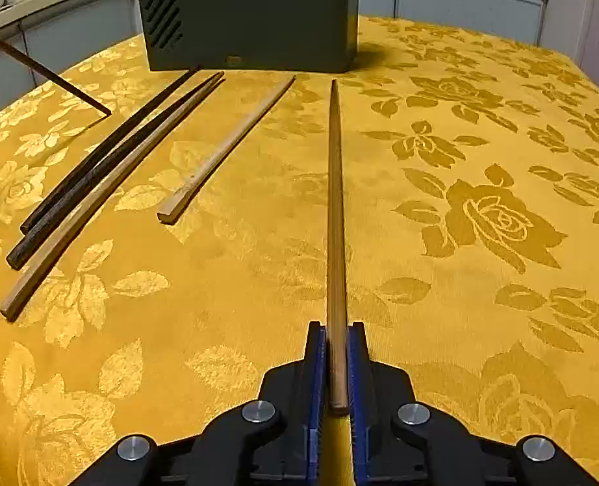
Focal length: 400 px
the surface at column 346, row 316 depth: 0.141 m
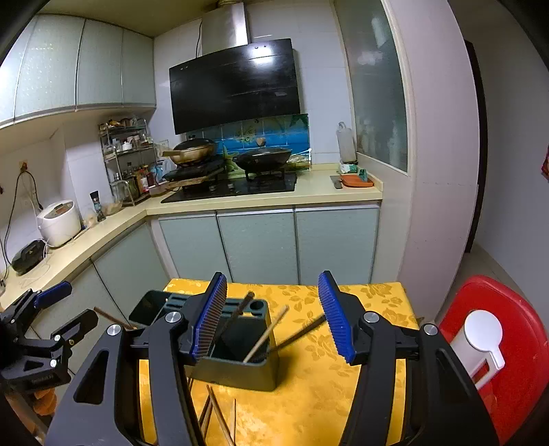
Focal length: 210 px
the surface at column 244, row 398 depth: 0.264 m
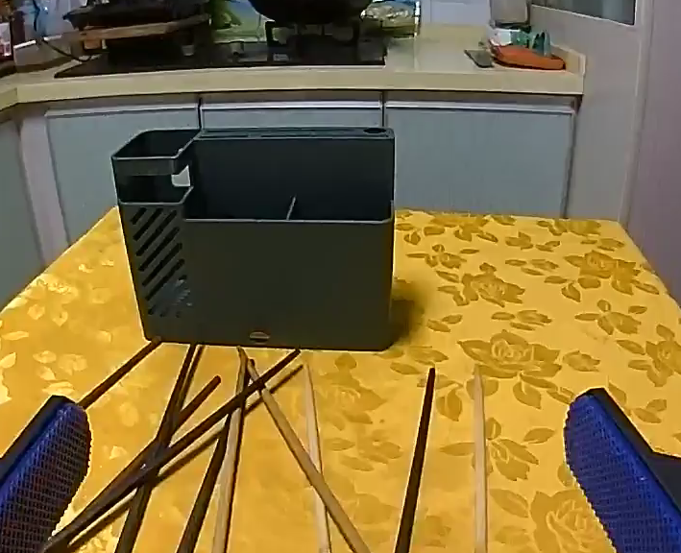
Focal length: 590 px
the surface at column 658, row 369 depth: 0.436 m
